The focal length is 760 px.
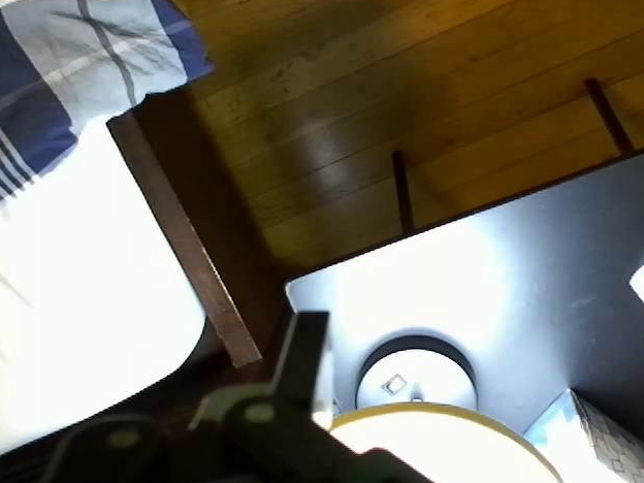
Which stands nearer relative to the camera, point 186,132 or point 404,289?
point 404,289

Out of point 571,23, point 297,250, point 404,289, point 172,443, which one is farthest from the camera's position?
point 297,250

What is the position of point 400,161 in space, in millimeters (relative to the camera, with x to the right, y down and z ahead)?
(142, -143, 1348)

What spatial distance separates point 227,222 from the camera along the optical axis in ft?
3.606

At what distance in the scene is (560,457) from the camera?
2.173ft

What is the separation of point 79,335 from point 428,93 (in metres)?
0.744

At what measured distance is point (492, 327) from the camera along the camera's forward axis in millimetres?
728

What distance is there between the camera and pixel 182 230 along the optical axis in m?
0.934

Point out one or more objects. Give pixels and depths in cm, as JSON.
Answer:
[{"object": "shade", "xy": [465, 454], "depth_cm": 49.9}]

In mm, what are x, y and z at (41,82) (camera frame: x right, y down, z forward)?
(-278, -159, 789)

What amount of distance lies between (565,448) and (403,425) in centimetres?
24.9

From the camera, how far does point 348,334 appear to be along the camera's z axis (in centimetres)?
74.6

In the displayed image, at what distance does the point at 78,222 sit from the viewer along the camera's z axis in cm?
83.5

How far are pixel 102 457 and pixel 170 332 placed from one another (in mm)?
834

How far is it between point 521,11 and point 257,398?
1.253 m

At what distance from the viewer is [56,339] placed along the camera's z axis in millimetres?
852

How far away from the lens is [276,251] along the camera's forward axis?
58.00 inches

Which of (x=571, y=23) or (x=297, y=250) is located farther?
(x=297, y=250)
